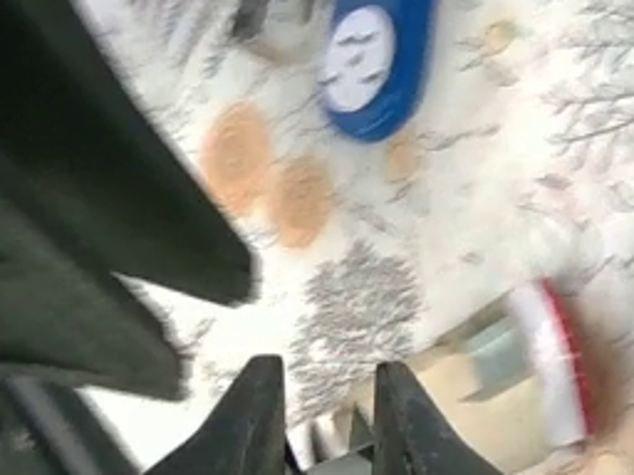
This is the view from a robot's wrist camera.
### Given 90 mm, is pixel column 610, row 295 nearer the camera than that?
No

### How far into the scene is pixel column 70, row 350, counting from the camera? (in millimetres)
178 mm

### Give me the range from the camera to pixel column 573, row 201. (in millimetres)
214 mm

### Taking depth into account, what's the distance between pixel column 521, row 72 and pixel column 459, row 384? (in millimetres)
76 mm

